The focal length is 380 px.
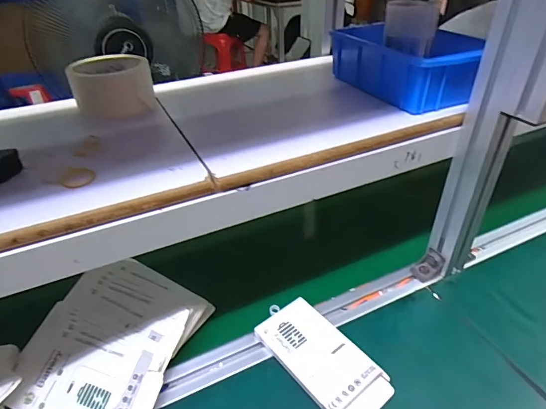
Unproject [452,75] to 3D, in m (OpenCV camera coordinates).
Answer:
(0.198, -0.142, 0.419)

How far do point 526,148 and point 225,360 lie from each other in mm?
877

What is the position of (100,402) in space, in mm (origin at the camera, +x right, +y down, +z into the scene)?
(-177, 203, 390)

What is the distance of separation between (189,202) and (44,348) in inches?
10.40

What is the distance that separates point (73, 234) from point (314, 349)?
28.7 cm

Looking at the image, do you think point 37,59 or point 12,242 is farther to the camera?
point 37,59

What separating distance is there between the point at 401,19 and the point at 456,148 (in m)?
0.17

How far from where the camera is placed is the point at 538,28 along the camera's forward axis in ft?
1.15

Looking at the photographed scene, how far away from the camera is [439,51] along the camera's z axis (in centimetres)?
51.0

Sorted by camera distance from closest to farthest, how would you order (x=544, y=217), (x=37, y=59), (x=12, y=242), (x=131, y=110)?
(x=12, y=242)
(x=131, y=110)
(x=544, y=217)
(x=37, y=59)

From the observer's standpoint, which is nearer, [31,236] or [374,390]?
[31,236]

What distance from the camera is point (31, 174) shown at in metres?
0.38

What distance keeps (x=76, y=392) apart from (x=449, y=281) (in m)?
0.48

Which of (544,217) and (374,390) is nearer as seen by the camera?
(374,390)

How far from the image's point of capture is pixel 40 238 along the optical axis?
294mm

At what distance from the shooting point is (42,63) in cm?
101.7

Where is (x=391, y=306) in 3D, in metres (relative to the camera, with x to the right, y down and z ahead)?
(0.157, 0.135, 0.505)

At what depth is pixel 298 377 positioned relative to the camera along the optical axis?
419 millimetres

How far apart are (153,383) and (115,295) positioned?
130 millimetres

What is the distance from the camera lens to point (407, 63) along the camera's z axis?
0.42 metres

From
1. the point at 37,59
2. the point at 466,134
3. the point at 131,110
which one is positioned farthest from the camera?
the point at 37,59

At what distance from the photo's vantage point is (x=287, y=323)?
468 mm

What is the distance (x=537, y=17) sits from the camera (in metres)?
0.35
